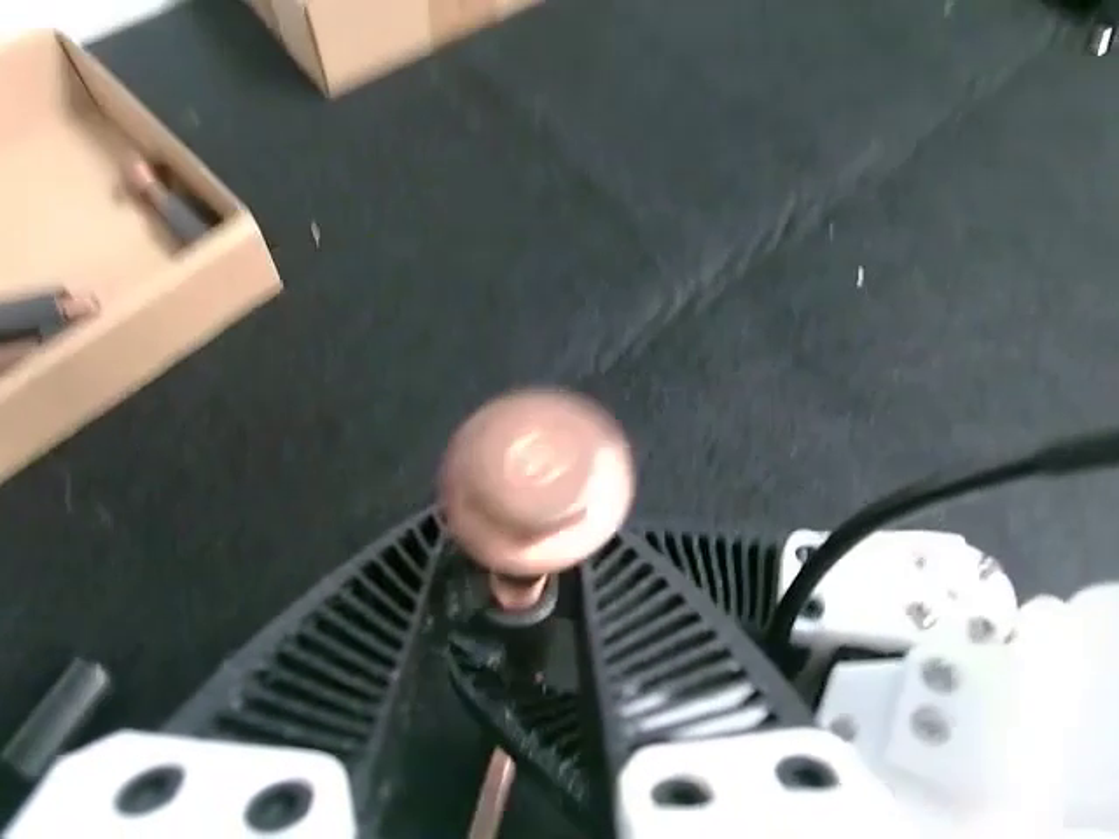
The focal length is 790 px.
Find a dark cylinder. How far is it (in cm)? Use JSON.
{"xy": [51, 719], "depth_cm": 24.9}
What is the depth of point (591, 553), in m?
0.106
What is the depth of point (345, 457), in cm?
30.7
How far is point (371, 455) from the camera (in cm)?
30.8
